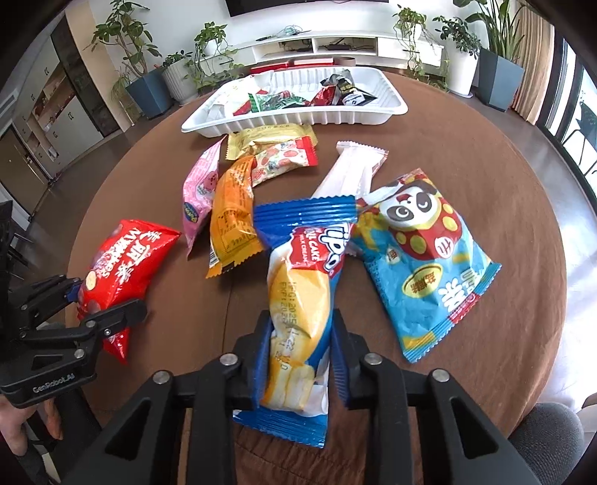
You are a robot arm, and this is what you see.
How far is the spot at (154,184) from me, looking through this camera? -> 23.3 centimeters.
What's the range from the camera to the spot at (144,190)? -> 23.3 centimeters.
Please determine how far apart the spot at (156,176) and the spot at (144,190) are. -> 2.5 centimeters.
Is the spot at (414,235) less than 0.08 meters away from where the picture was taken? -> No.
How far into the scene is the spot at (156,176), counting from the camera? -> 24.2 centimeters.
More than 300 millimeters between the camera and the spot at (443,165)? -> No.
